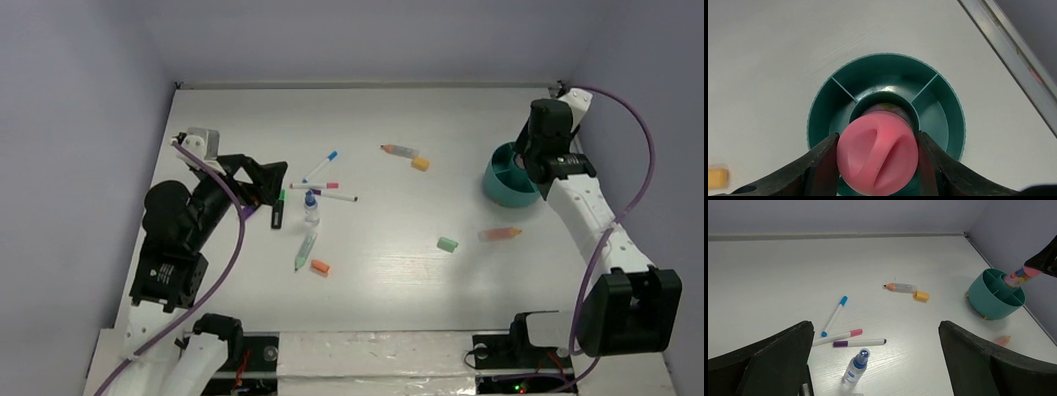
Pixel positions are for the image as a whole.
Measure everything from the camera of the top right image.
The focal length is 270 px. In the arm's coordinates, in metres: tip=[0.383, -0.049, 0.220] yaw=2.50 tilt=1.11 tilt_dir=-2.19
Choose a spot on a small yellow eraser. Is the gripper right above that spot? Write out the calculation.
Small yellow eraser: at (709, 178)
Spot straight below the gripper: (879, 139)
Error right in the image ≈ -0.226 m
Error up in the image ≈ -0.025 m
Image right, in the arm's axes = (cos(yaw), sin(yaw)) = (cos(2.50), sin(2.50)) = (-0.801, 0.598)
Image up, in the arm's axes = (-sin(yaw), cos(yaw)) = (-0.598, -0.801)
Move = error right × image right + error up × image up = -0.226 × (-0.801, 0.598) + (-0.025) × (-0.598, -0.801) = (0.196, -0.115) m
Target = tip + move = (0.383, -0.049) + (0.196, -0.115) = (0.579, -0.164) m
Distance to move = √(0.196² + (-0.115)²) = 0.227 m
Lined up (within 0.02 m)? 0.227 ≥ 0.02, so no
